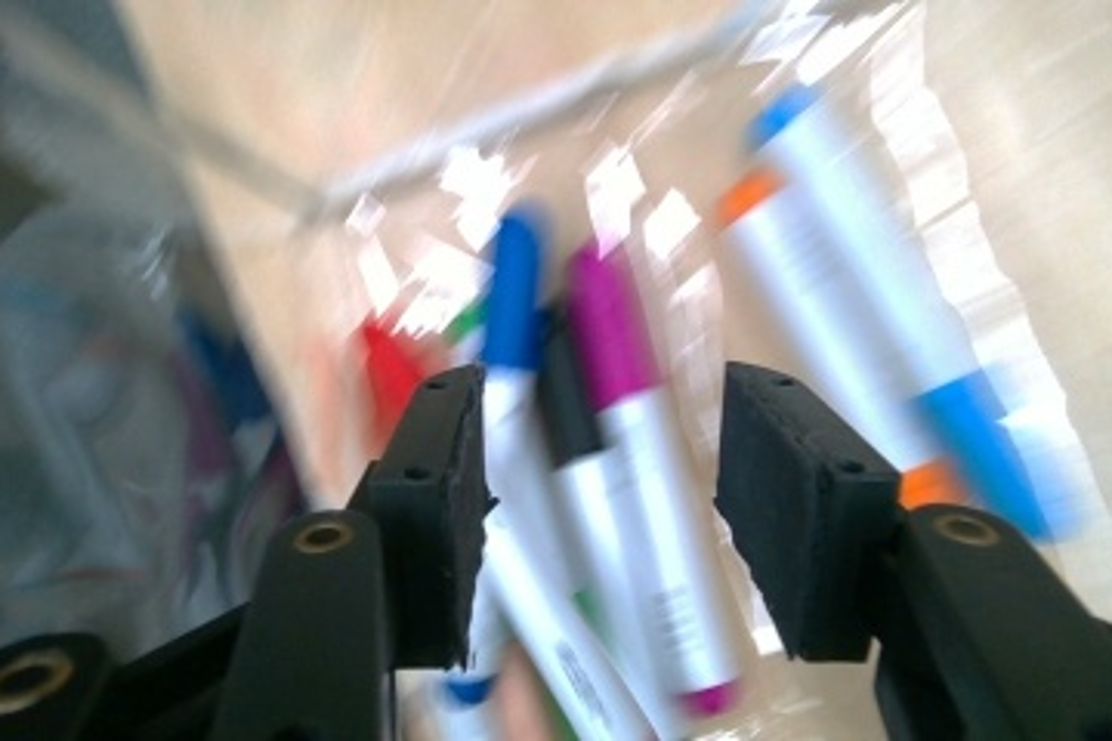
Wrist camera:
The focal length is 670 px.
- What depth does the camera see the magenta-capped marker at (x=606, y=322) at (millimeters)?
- ~189 mm
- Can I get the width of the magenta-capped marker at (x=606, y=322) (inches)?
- ~0.8 in
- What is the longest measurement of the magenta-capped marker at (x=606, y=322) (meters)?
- ~0.045 m
